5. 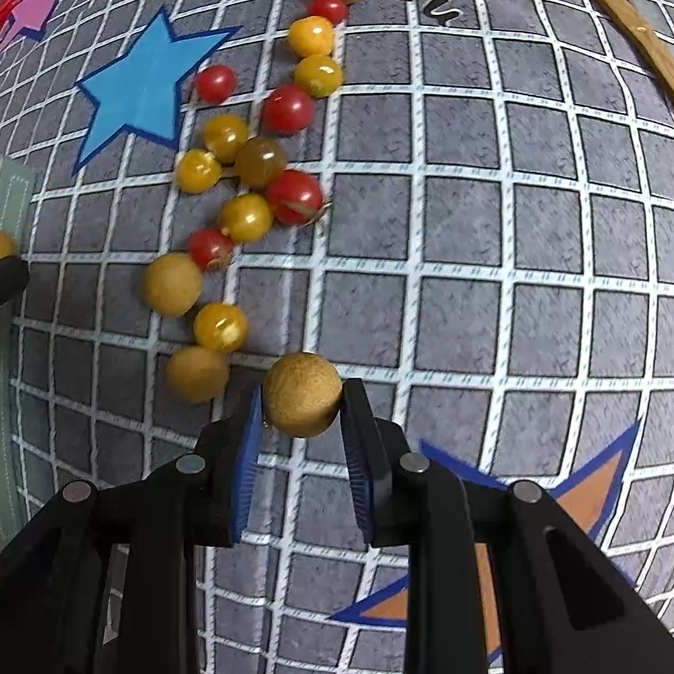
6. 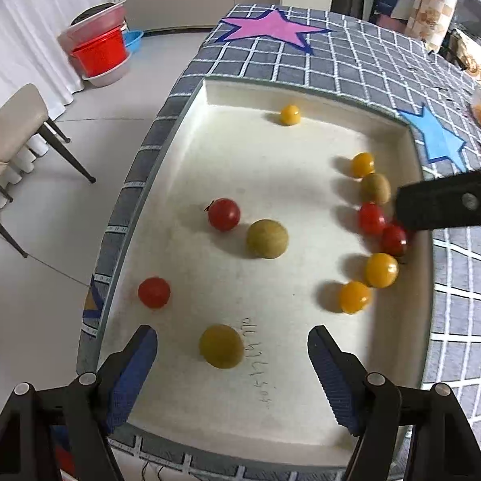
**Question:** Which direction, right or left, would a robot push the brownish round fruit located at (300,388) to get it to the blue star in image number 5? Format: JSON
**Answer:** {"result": "left"}

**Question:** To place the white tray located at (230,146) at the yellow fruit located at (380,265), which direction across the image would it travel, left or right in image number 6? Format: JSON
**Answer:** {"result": "right"}

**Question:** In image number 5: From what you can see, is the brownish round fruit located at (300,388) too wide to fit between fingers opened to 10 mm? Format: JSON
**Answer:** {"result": true}

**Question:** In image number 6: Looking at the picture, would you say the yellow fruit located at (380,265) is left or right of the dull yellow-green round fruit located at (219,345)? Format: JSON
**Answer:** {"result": "right"}

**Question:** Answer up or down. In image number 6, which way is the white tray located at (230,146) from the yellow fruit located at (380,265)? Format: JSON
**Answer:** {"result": "up"}

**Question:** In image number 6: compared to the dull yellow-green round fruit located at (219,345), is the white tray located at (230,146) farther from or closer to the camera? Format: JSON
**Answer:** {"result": "farther"}

